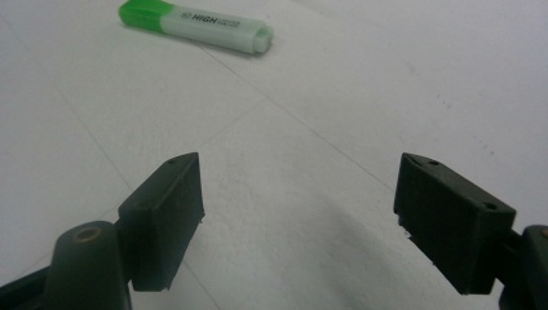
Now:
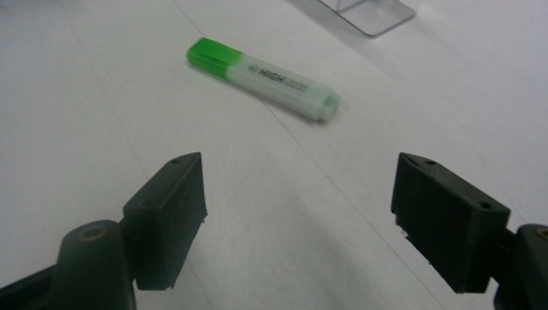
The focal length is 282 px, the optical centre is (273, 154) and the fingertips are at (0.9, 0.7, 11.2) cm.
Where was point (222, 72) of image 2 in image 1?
[156, 24]
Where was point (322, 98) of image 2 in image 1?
[254, 30]
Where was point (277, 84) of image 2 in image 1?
[210, 25]
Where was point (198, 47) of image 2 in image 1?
[130, 3]
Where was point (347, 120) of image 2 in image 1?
[283, 51]
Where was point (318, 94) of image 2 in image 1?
[250, 28]
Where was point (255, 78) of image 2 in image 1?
[188, 23]
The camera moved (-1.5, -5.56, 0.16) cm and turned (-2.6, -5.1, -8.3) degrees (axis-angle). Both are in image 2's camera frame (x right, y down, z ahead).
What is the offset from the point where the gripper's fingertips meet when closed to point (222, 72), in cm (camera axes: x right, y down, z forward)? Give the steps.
Same point in image 1: (156, 24)
Lens distortion: small
Corrected for the turn = (156, 24) rotated by (2.6, 5.1, 8.3) degrees = (203, -1)
Parallax in y = -1 - 72 = -73 px
Pixels from centre = -1 - 154 = -155 px
Depth = (focal length * move down - pixels from centre * move ahead) / parallax = (282 * (-5.56) - (-155) * 0.16) / (-73) = (-1567.92 - (-24.8)) / (-73) = -1543.12 / (-73) = 21.1 cm
Right of the camera = (x - centre x) * depth / focal length = (222 - 273) * 21.1 / 282 = -3.8 cm
Down from the camera = (y - centre y) * depth / focal length = (72 - 154) * 21.1 / 282 = -6.1 cm
From the fingertips = (right, down, depth) - fingertips = (-3.8, -6.1, 21.1) - (0.9, 0.7, 11.2) = (-4.7, -6.8, 9.9) cm
Between the fingers? no
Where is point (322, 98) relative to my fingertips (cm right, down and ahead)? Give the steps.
Same point in image 1: (254, 30)
Lens distortion: small
Corrected for the turn = (254, 30) rotated by (2.6, 5.1, 8.3) degrees = (298, 15)
Parallax in y = 15 - 98 = -83 px
Pixels from centre = 15 - 154 = -139 px
Depth = (focal length * move down - pixels from centre * move ahead) / parallax = (282 * (-5.56) - (-139) * 0.16) / (-83) = (-1567.92 - (-22.24)) / (-83) = -1545.68 / (-83) = 18.6 cm
Right of the camera = (x - centre x) * depth / focal length = (322 - 273) * 18.6 / 282 = 3.2 cm
Down from the camera = (y - centre y) * depth / focal length = (98 - 154) * 18.6 / 282 = -3.7 cm
From the fingertips = (right, down, depth) - fingertips = (3.2, -3.7, 18.6) - (0.9, 0.7, 11.2) = (2.3, -4.4, 7.4) cm
Between the fingers? no
